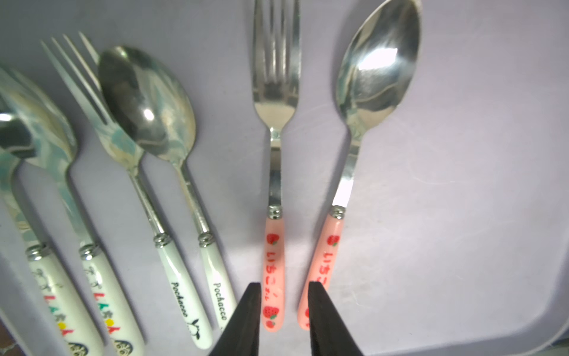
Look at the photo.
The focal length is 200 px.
Operator: how far should the hand go to the side and up or down to be in front of the pink spoon near (351, 166)
In inches, please.
Robot: right by 1.5 inches, up by 1.6 inches
Operator: To get the tool pointing straight at the pink fork near (275, 154), which way do I go and by how much? In inches, please.
Robot: left by 0.2 inches, up by 1.9 inches
Operator: if the hand moves 0.74 inches straight ahead, does it still fall short of the pink spoon near (351, 166)
Robot: yes
Operator: What's the along-axis gap between the gripper tips and the pink fork near (275, 154)? In inches, please.
Robot: about 1.6 inches
